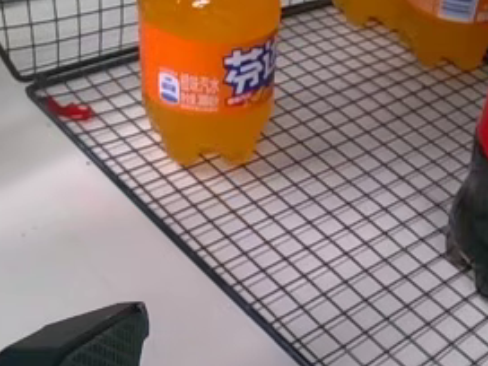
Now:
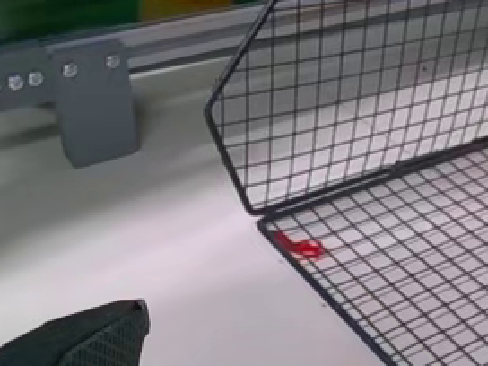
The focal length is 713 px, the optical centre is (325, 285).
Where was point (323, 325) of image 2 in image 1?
[83, 182]
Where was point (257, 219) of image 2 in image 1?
[26, 86]
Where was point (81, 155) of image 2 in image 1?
out of view
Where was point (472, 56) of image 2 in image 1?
out of view
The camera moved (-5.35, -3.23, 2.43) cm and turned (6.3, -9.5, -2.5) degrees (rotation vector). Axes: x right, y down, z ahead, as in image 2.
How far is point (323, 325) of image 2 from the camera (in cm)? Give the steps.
In image 1: (83, 182)
Lens distortion: small
Without the rotation = (83, 182) rotated by (-6.3, 9.5, 2.5) degrees = (213, 256)
Disparity in x = 213 - 323 = -110 px
Pixels from centre = 213 - 325 = -112 px
Depth = (focal length * move right - pixels from centre * move ahead) / disparity = (713 * (-5.35) - (-112) * 2.43) / (-110) = (-3814.55 - (-272.16)) / (-110) = -3542.39 / (-110) = 32.2 cm
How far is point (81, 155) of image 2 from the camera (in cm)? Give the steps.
In image 1: out of view, so can't triangulate
Estimated depth ≈ 40.3 cm
